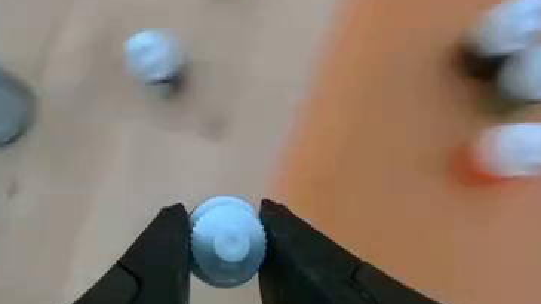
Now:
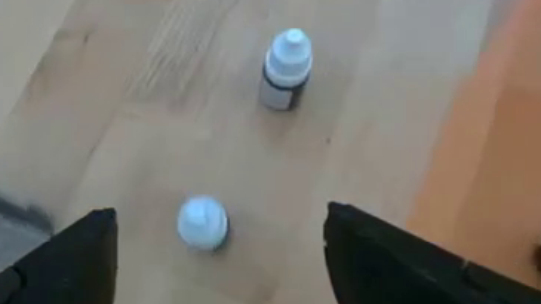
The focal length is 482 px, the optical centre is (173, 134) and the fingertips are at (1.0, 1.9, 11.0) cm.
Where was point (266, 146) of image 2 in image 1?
out of view
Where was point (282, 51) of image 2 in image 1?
out of view
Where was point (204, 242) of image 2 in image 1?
[154, 74]
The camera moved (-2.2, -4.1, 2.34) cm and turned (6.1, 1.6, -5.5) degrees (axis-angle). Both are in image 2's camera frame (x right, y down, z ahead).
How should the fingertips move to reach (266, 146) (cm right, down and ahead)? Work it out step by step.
In image 1: out of view, so can't triangulate
Depth ≈ 20.6 cm
Right of the camera = (x - centre x) · depth / focal length = (266 - 173) · 20.6 / 482 = 4.0 cm
Down from the camera = (y - centre y) · depth / focal length = (146 - 134) · 20.6 / 482 = 0.5 cm
From the fingertips = (right, down, depth) - fingertips = (4.0, 0.5, 20.6) - (1.0, 1.9, 11.0) = (3.0, -1.4, 9.6) cm
Between the fingers? no
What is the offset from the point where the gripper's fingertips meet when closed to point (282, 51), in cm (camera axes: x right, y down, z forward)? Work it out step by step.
In image 1: out of view, so can't triangulate
Depth ≈ 17.8 cm
Right of the camera = (x - centre x) · depth / focal length = (282 - 173) · 17.8 / 482 = 4.0 cm
Down from the camera = (y - centre y) · depth / focal length = (51 - 134) · 17.8 / 482 = -3.1 cm
From the fingertips = (right, down, depth) - fingertips = (4.0, -3.1, 17.8) - (1.0, 1.9, 11.0) = (3.0, -5.0, 6.8) cm
Between the fingers? no
